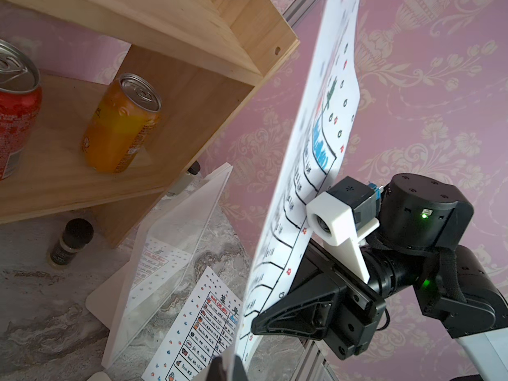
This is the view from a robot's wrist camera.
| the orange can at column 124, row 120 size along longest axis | 12.1 cm. |
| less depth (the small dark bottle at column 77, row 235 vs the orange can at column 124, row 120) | The orange can. |
